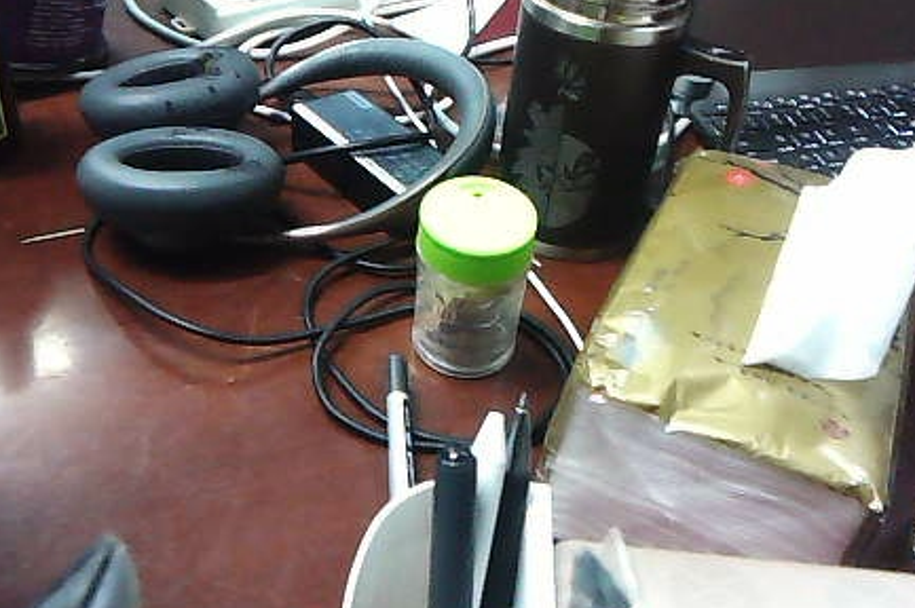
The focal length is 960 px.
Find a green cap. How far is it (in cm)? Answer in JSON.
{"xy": [476, 222], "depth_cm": 40.4}
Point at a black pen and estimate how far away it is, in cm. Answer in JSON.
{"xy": [453, 492], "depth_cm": 23.4}
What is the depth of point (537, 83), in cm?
47.3
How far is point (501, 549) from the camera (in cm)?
24.5
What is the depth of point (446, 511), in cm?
23.4
